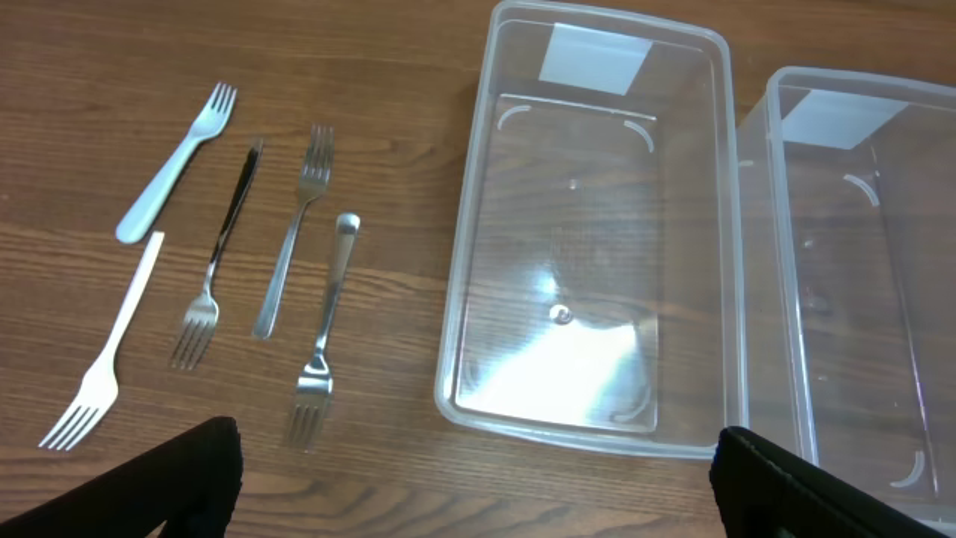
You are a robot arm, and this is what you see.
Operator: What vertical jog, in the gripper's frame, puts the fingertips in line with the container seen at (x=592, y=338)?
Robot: 148 mm down
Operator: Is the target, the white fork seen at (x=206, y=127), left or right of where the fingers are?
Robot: left
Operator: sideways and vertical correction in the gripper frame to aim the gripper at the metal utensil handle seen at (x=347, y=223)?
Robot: 111 mm to the left and 71 mm down
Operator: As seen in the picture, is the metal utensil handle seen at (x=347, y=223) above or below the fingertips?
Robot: above
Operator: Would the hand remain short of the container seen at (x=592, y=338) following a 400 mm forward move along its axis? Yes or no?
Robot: no
